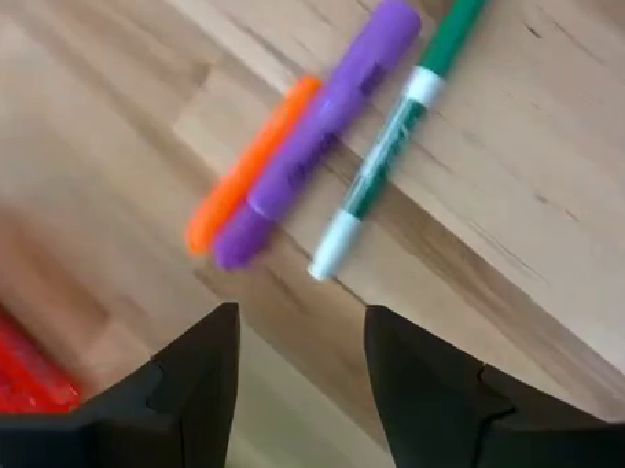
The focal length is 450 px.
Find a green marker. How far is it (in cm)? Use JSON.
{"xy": [390, 137], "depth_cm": 17.2}
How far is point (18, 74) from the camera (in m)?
0.222
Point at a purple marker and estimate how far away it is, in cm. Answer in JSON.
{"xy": [319, 132], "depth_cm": 17.3}
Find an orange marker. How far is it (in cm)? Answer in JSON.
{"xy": [252, 165], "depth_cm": 19.1}
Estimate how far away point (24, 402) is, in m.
0.197
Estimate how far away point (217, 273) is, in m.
0.203
